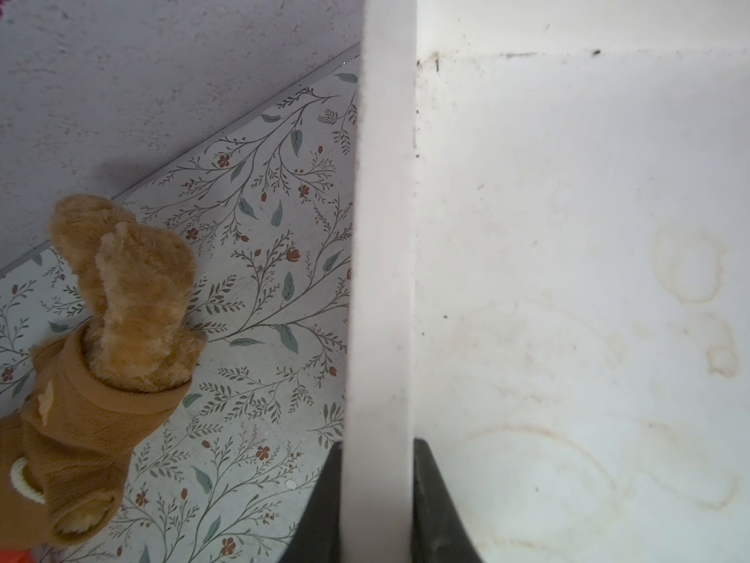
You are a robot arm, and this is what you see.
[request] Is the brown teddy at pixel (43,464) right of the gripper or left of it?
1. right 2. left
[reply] 2.
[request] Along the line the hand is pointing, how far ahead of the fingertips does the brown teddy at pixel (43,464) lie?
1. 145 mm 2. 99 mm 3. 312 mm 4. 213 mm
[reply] 2.
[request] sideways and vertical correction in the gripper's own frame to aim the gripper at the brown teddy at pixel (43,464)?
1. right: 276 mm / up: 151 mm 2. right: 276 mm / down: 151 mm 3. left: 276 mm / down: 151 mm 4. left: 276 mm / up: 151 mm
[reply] 3.
